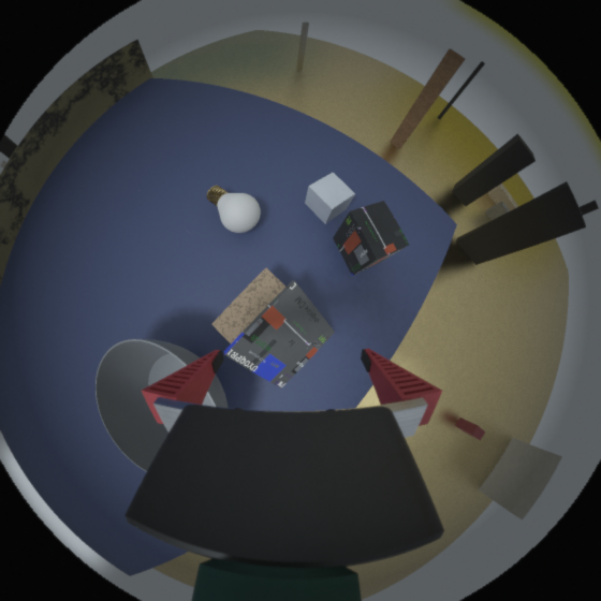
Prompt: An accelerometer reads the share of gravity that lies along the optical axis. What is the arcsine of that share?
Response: 82°

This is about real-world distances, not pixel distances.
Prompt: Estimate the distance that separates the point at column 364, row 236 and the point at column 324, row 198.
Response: 8.4 centimetres

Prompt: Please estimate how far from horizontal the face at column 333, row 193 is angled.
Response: 0°

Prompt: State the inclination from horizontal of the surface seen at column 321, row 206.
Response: 89°

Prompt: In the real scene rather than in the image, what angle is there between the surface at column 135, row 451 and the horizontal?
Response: 85°

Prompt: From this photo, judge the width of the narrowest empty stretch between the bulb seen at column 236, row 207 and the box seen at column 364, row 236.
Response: 10.5 centimetres

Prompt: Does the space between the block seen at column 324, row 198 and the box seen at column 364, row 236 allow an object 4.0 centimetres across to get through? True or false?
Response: false

